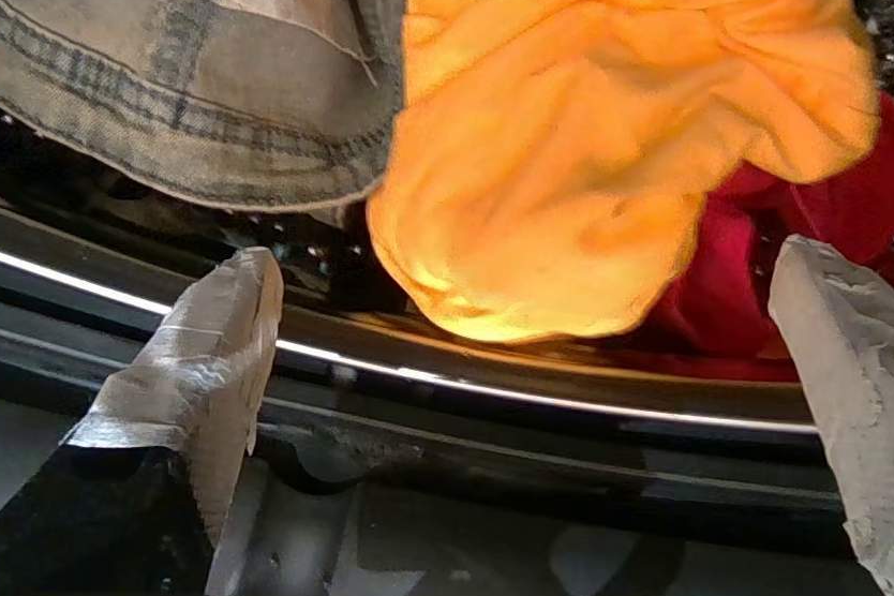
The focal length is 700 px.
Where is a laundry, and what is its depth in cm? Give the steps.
Location: (598, 116)
Opposite edges: (395, 122), (879, 122)
Size in the image = 879 - 395 = 484 px
Real size ≈ 13.0 cm
Distance = focal length · real size / size in the image = 700 · 13.0 / 484 = 18.8 cm
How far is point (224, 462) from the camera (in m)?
0.093
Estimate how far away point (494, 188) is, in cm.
18.4
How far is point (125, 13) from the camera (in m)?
0.173
